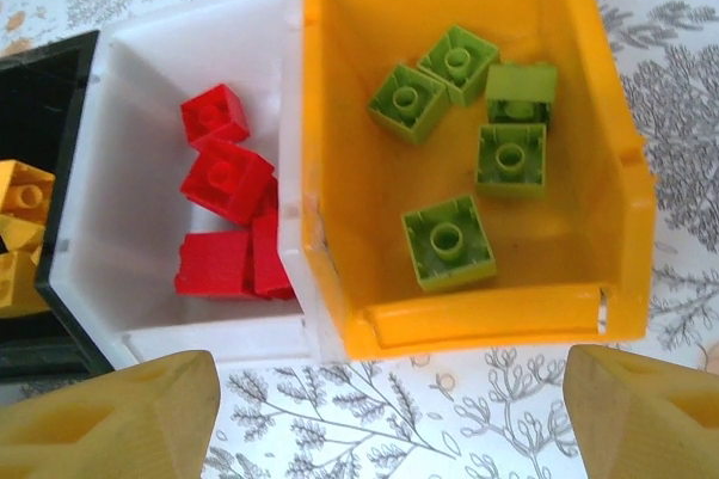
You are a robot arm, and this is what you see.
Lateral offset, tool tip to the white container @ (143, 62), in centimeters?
left by 13.6
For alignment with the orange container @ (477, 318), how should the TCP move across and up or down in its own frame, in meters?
right by 0.035, down by 0.051
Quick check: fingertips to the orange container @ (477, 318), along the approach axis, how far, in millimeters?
76
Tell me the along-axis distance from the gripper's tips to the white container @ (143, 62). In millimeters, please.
199
